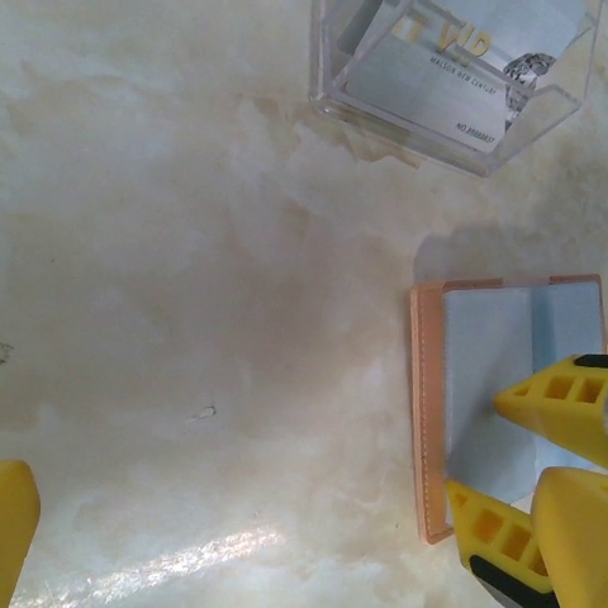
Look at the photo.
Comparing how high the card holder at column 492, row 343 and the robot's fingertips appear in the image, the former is higher.
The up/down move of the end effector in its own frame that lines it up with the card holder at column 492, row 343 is 3.6 cm down.
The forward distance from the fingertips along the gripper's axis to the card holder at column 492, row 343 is 11.7 cm.
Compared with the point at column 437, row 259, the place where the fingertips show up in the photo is lower.
